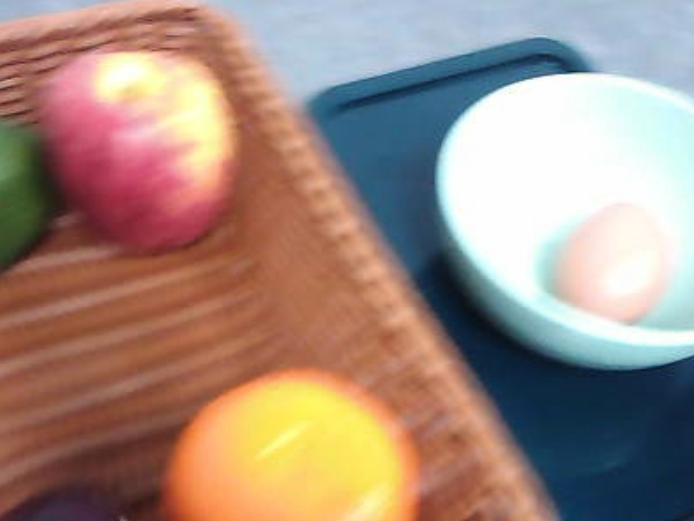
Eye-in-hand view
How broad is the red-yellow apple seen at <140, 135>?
Around 7.0 centimetres.
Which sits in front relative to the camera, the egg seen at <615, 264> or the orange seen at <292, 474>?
The orange.
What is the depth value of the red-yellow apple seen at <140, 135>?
Around 29.0 centimetres.
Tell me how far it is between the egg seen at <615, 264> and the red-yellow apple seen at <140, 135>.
Around 19.5 centimetres.
